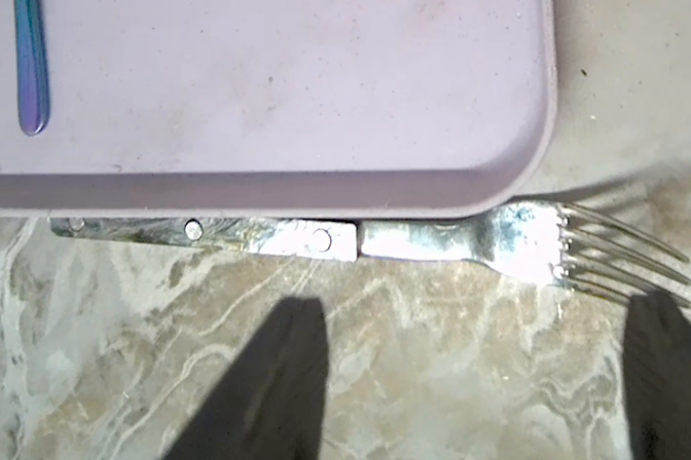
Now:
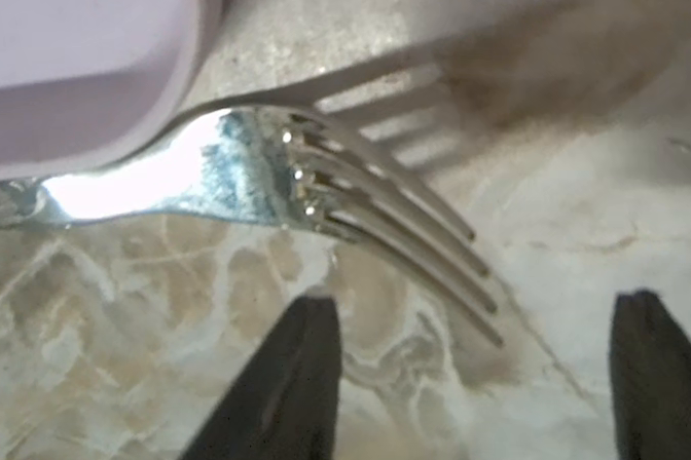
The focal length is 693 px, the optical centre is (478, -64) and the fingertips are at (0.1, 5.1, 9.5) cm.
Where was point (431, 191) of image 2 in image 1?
[637, 264]
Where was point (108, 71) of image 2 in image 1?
[463, 168]
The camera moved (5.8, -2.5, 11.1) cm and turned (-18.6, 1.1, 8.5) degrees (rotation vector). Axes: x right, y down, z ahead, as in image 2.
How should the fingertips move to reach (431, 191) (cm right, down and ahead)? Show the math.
Same point in image 1: (637, 264)
Lens distortion: small
Corrected for the turn = (637, 264) rotated by (18.6, -1.1, -8.5) degrees = (637, -5)
Disparity in x = 637 - 431 = 206 px
Pixels from centre = 637 - 478 = 159 px
Depth = (focal length * move right - pixels from centre * move ahead) / disparity = (693 * 5.8 - 159 * 11.1) / 206 = (4019.4 - 1764.9) / 206 = 2254.5 / 206 = 10.9 cm
Right of the camera ~ -0.7 cm
Down from the camera ~ 3.8 cm
From the fingertips = (right, down, depth) - fingertips = (-0.7, 3.8, 10.9) - (0.1, 5.1, 9.5) = (-0.8, -1.3, 1.4) cm
Between the fingers? no
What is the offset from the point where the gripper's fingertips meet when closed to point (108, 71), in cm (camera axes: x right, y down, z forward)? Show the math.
Same point in image 1: (463, 168)
Lens distortion: small
Corrected for the turn = (463, 168) rotated by (18.6, -1.1, -8.5) degrees = (467, -64)
Disparity in x = 467 - 108 = 359 px
Pixels from centre = 467 - 478 = -11 px
Depth = (focal length * move right - pixels from centre * move ahead) / disparity = (693 * 5.8 - (-11) * 11.1) / 359 = (4019.4 - (-122.1)) / 359 = 4141.5 / 359 = 11.5 cm
Right of the camera = (x - centre x) * depth / focal length = (108 - 478) * 11.5 / 693 = -6.1 cm
Down from the camera = (y - centre y) * depth / focal length = (71 - (-64)) * 11.5 / 693 = 2.2 cm
From the fingertips = (right, down, depth) - fingertips = (-6.1, 2.2, 11.5) - (0.1, 5.1, 9.5) = (-6.2, -2.9, 2.0) cm
Between the fingers? no
